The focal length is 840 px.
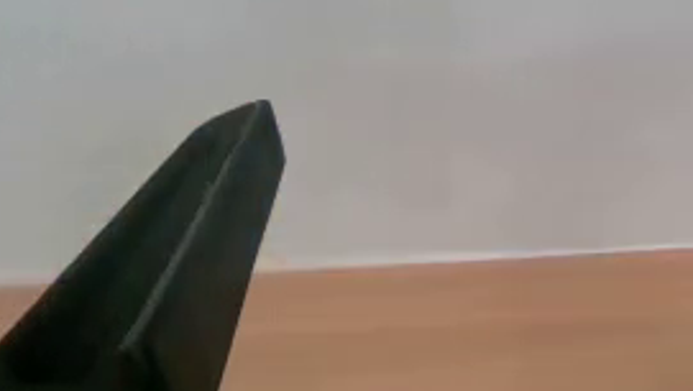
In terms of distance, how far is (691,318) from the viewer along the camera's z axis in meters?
0.74

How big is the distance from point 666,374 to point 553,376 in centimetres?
9.9

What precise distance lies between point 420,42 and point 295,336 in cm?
27.1

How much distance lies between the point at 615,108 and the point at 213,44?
14.22 inches

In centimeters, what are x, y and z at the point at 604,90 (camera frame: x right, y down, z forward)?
(23.9, -9.8, 74.3)

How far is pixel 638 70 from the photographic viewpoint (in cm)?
73.2

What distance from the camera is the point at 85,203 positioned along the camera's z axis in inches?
31.57

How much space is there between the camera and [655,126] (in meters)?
0.77

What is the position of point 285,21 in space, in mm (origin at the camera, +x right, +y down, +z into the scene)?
(-47, -144, 706)

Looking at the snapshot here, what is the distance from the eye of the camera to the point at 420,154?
77.9cm

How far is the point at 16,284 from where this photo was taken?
2.614 ft

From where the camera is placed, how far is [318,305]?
767 mm

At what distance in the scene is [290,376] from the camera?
0.69m

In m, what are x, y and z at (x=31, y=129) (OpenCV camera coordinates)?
(-0.254, -0.057, 0.760)

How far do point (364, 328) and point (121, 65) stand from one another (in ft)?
0.97

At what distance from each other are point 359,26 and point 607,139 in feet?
0.86

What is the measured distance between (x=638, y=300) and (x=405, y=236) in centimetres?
23.5

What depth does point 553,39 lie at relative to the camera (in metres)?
0.71
